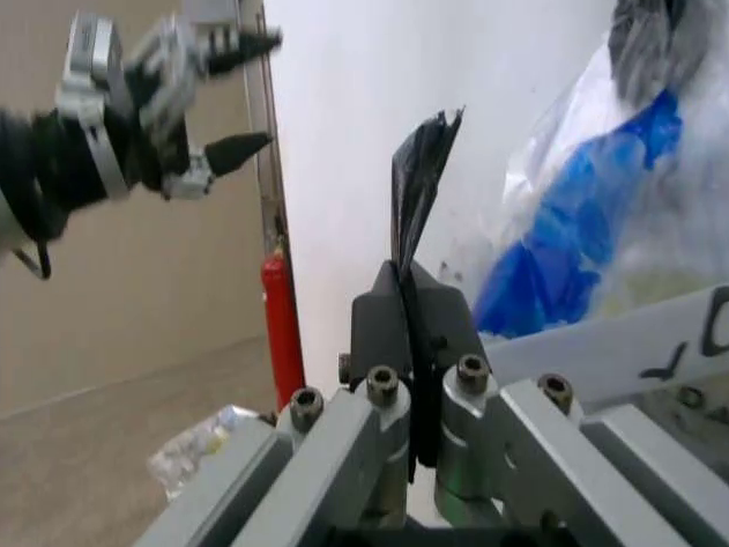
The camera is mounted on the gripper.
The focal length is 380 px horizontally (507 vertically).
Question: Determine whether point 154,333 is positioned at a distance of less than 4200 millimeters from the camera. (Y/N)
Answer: Y

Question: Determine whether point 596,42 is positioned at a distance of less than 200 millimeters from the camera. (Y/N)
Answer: N

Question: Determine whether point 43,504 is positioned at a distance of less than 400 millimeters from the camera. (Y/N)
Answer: N

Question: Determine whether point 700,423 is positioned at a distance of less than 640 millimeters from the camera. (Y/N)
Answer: Y

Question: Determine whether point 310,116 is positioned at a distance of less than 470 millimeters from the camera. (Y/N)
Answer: N

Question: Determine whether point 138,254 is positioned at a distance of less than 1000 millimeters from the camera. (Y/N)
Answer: N

